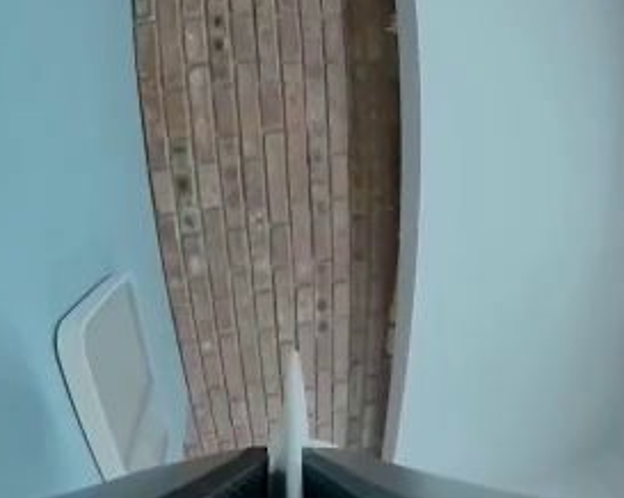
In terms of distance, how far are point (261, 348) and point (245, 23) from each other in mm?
900

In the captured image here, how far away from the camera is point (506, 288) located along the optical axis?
40.75 inches

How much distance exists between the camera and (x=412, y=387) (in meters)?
1.041

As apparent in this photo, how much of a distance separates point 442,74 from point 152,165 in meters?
0.761

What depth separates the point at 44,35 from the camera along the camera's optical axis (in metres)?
0.291

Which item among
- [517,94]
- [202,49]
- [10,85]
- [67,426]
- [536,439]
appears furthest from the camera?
[536,439]

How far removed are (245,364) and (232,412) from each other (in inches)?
7.57

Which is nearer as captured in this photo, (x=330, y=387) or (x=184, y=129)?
(x=184, y=129)

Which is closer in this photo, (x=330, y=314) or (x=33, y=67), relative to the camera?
(x=33, y=67)

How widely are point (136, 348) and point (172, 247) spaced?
44.1 cm

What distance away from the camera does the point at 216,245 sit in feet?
2.942

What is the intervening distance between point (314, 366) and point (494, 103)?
0.938 meters

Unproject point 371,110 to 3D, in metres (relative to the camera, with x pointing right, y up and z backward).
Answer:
(0.166, 0.380, -0.928)

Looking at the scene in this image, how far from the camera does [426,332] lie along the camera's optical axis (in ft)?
3.263

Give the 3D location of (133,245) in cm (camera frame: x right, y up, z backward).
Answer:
(-34.4, 1.1, -61.6)

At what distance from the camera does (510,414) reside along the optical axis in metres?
1.227

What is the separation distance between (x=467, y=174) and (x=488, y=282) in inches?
13.27

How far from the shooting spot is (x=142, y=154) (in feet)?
2.515

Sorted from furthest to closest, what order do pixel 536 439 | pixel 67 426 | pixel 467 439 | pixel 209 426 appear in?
pixel 536 439, pixel 467 439, pixel 209 426, pixel 67 426

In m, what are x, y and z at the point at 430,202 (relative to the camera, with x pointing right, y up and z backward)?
(0.310, 0.124, -0.892)

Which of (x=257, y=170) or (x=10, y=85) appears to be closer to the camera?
(x=10, y=85)

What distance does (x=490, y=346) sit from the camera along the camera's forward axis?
3.553ft

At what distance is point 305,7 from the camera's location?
81.6cm
